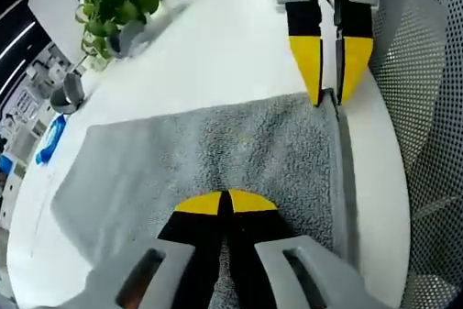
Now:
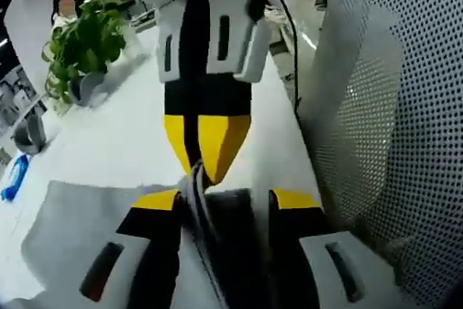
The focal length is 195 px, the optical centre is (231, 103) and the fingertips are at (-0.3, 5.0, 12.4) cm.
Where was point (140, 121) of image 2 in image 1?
[188, 56]
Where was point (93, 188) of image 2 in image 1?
[139, 121]
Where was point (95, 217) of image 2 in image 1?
[141, 149]
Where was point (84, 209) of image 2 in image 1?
[128, 145]
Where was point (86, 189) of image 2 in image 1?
[130, 124]
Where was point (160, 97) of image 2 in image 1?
[211, 35]
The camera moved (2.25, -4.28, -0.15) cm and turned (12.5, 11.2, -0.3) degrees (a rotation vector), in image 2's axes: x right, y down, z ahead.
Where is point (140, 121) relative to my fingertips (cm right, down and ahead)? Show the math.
In image 1: (188, 56)
Lens distortion: too large to triangulate
Depth by eye ≈ 30.2 cm
Right of the camera ≈ -15.4 cm
Down from the camera ≈ 3.1 cm
Offset = (right, down, depth) - fingertips = (-15.4, 3.1, 30.2) - (-0.3, 5.0, 12.4) = (-15.1, -1.9, 17.8) cm
Would the fingertips close on that exact spot? no
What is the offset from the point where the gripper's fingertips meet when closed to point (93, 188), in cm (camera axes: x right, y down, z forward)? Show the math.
In image 1: (139, 121)
Lens distortion: too large to triangulate
Depth by eye ≈ 19.9 cm
Right of the camera ≈ -19.1 cm
Down from the camera ≈ 11.8 cm
Offset = (right, down, depth) - fingertips = (-19.1, 11.8, 19.9) - (-0.3, 5.0, 12.4) = (-18.8, 6.8, 7.5) cm
Would the fingertips close on that exact spot? no
